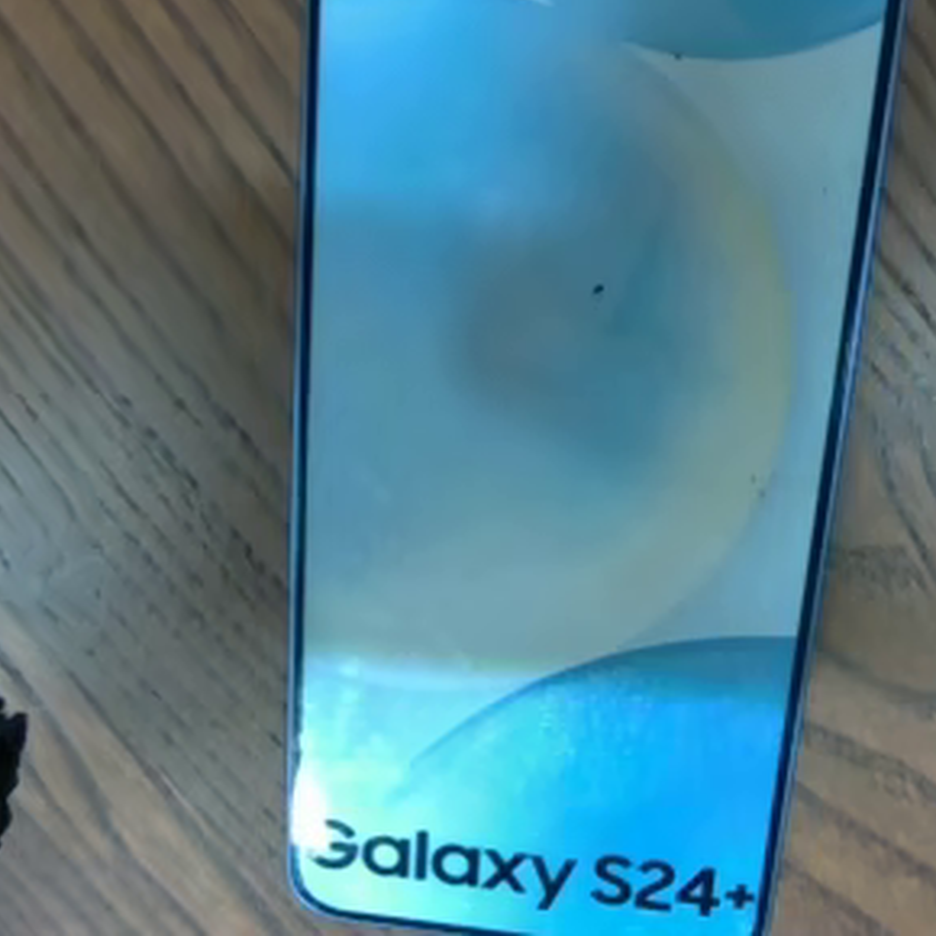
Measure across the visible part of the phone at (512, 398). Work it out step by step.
Actual size ≈ 7.6 cm
Opposite edges: (298, 388), (849, 416)
Size in pixels = √((849 − 298)² + (416 − 388)²) = 552 px
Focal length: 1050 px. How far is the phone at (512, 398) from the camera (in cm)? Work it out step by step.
Depth = focal length × actual size / size in pixels = 1050 × 7.6 / 552 = 14.5 cm
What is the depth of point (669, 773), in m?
0.155
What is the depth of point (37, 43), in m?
0.149
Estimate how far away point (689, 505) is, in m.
0.146
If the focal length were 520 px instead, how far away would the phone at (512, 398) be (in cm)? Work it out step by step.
Depth = focal length × actual size / size in pixels = 520 × 7.6 / 552 = 7.2 cm
